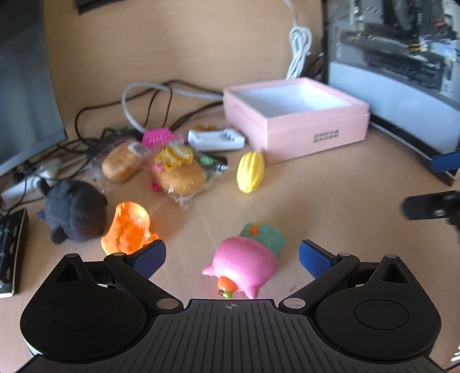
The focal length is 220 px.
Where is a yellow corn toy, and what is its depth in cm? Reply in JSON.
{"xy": [250, 172], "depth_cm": 23.9}
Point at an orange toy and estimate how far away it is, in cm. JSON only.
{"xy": [126, 227], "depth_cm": 18.7}
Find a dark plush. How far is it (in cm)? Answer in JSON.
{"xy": [75, 212], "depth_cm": 17.5}
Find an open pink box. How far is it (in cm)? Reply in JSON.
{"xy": [296, 114], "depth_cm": 25.3}
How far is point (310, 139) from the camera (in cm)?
28.0
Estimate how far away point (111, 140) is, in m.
0.346
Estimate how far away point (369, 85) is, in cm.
30.9
